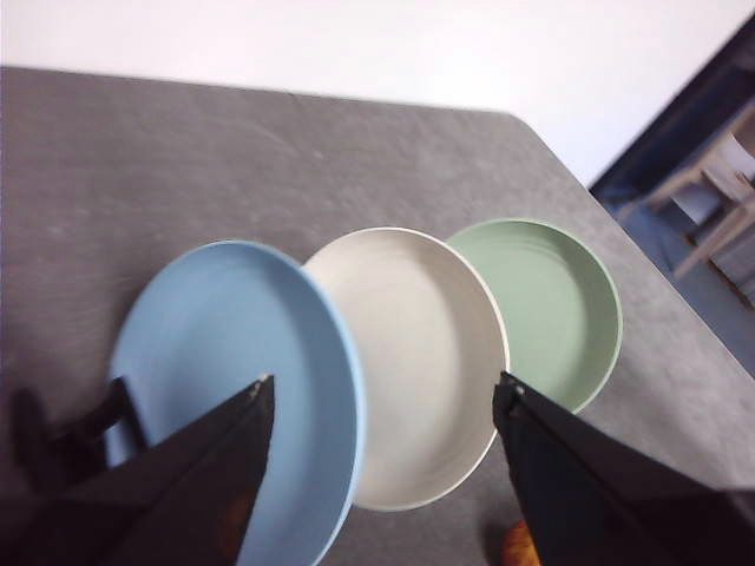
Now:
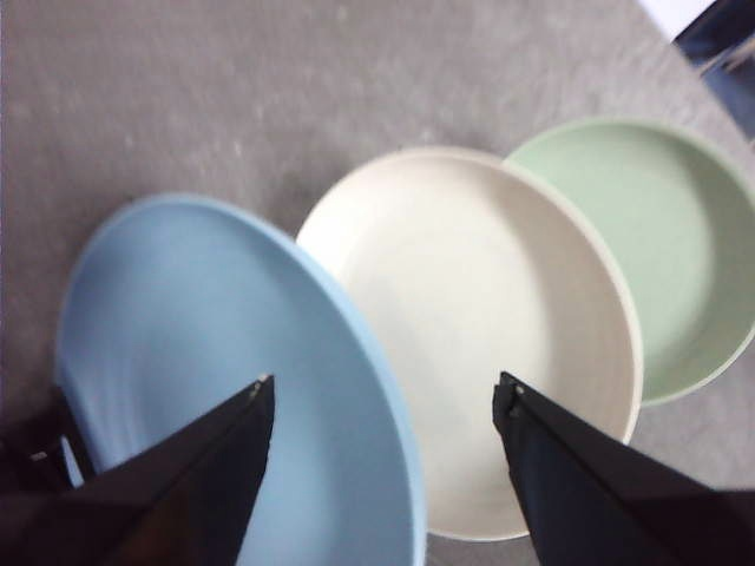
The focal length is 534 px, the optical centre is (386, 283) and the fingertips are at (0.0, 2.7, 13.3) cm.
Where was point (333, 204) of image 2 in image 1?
[313, 267]
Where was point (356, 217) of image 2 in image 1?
[330, 276]
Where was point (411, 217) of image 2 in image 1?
[367, 274]
